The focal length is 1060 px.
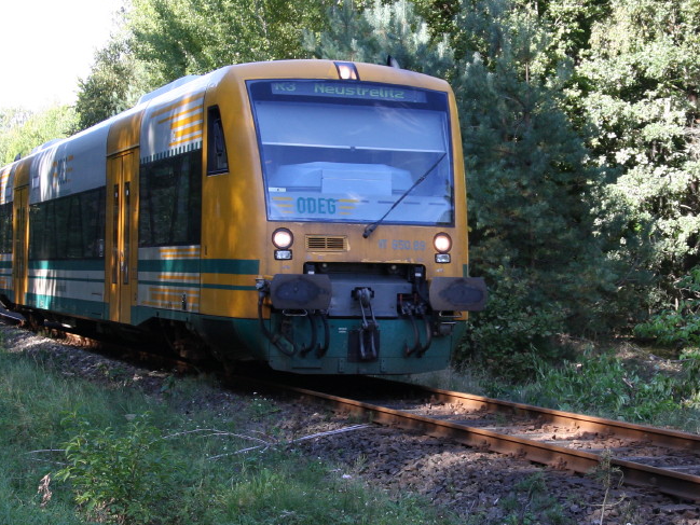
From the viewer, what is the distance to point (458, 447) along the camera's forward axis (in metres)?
8.57

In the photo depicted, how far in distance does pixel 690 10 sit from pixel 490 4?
7832mm

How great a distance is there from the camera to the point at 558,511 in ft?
20.8

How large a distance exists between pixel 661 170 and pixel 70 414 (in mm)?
18094

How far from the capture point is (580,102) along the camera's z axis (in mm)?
25044

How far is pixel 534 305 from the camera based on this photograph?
50.4 ft

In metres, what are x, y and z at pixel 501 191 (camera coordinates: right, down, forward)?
(2.22, -1.04, 15.53)

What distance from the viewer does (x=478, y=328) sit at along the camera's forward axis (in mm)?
15288

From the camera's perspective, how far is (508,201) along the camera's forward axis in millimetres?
15786

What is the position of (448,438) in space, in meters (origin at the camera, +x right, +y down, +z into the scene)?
(0.84, 1.50, 9.02)

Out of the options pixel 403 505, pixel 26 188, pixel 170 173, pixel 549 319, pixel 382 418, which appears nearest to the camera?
pixel 403 505

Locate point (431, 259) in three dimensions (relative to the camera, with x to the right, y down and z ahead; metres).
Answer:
(0.85, -0.03, 10.90)

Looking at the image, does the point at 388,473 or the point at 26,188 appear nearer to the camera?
the point at 388,473

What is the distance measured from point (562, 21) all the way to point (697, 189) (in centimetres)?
569

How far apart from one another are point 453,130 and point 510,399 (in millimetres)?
3113

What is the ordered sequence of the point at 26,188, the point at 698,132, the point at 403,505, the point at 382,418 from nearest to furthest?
the point at 403,505 → the point at 382,418 → the point at 26,188 → the point at 698,132

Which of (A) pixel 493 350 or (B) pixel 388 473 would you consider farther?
(A) pixel 493 350

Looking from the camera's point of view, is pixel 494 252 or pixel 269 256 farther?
pixel 494 252

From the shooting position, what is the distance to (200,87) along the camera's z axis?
11.6 metres

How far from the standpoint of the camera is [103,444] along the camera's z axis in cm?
687

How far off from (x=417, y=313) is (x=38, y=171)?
34.4 feet

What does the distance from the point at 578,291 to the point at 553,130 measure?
2500 mm

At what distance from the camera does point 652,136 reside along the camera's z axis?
24057mm
